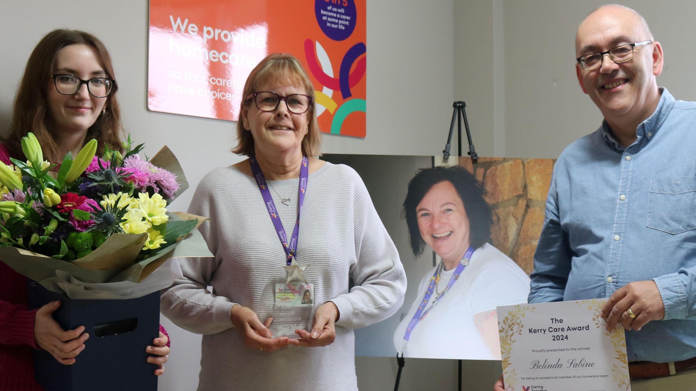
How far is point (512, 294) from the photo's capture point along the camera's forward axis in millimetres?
2560

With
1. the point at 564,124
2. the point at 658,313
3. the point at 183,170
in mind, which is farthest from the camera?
the point at 564,124

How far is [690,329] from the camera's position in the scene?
150cm

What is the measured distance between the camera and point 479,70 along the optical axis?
352 cm

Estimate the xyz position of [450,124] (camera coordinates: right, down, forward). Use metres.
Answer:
(0.49, -0.35, 3.47)

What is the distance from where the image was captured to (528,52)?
3406 mm

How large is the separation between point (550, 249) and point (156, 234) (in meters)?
0.98

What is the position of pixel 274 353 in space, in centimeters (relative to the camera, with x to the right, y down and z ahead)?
(-18, 39, 182)

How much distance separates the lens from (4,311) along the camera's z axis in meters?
1.62

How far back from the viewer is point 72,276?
145 cm

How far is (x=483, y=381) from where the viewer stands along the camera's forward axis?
3337 mm

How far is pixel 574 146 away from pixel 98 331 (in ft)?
4.00

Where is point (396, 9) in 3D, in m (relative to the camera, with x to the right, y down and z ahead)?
(0.23, -0.88, 3.35)

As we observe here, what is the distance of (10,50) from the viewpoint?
2117 millimetres

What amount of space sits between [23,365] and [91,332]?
0.31 metres

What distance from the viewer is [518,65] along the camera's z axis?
3446 millimetres

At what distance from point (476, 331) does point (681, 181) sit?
1086 mm

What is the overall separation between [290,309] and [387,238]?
0.39 metres

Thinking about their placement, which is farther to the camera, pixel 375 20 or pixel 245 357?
pixel 375 20

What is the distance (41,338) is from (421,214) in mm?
1407

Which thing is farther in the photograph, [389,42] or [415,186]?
[389,42]

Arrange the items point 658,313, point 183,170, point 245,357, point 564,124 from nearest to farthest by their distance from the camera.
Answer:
point 658,313 → point 245,357 → point 183,170 → point 564,124

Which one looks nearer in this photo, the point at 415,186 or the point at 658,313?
the point at 658,313
